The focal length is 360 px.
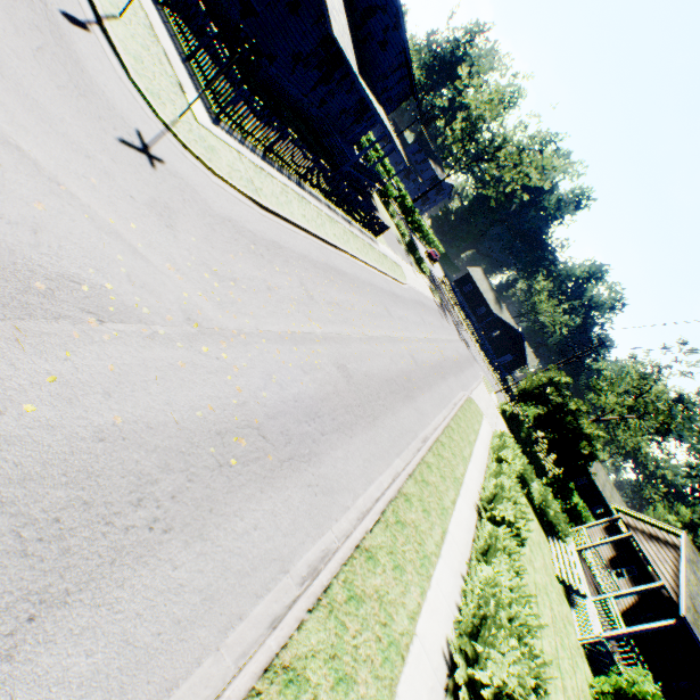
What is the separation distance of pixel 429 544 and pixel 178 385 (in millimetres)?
7250

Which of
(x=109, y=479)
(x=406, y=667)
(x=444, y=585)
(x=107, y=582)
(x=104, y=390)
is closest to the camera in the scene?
(x=107, y=582)

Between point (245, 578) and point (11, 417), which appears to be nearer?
point (11, 417)

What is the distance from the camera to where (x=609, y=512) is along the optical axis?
58533mm

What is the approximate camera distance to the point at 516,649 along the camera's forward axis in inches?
306

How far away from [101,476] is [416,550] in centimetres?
689

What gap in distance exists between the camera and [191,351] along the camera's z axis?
5.74 metres

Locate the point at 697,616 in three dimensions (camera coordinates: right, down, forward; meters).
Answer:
(14.90, 11.42, 15.51)

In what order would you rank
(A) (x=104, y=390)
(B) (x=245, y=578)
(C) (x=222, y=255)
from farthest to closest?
(C) (x=222, y=255)
(B) (x=245, y=578)
(A) (x=104, y=390)

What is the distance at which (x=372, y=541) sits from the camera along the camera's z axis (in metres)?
7.09

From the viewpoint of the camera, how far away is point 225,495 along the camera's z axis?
16.3ft

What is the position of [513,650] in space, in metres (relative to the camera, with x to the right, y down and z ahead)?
(3.28, 6.00, 7.27)

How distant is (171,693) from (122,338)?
3867 millimetres

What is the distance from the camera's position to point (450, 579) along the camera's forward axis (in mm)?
9002

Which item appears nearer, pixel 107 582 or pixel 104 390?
pixel 107 582

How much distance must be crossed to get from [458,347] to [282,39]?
25.8 meters

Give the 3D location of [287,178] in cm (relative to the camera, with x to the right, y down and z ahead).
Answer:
(-249, -689, 1456)

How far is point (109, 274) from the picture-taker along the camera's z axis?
16.9ft

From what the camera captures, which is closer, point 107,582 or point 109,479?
point 107,582

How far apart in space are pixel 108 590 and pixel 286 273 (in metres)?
8.05

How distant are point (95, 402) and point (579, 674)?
20.2 m

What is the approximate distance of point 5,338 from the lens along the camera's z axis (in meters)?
3.71

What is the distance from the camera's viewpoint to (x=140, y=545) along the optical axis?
381 cm
